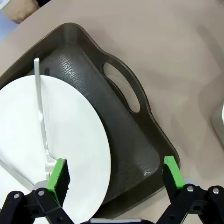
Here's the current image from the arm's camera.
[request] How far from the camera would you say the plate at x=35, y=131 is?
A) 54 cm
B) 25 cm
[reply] B) 25 cm
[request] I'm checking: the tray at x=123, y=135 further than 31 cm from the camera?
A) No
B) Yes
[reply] A) No
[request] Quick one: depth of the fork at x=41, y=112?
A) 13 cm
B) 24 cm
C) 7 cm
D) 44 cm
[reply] B) 24 cm
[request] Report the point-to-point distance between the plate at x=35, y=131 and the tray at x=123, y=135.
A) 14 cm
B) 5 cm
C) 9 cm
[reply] A) 14 cm
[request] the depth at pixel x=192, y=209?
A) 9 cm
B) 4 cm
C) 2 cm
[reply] A) 9 cm
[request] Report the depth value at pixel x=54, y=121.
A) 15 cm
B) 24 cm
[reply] B) 24 cm
